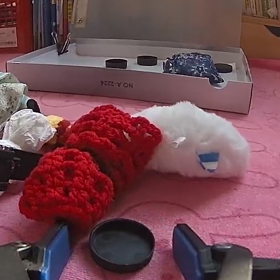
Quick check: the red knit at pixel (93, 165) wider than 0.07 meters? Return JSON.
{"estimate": false}
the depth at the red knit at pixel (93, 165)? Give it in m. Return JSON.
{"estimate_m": 0.17}
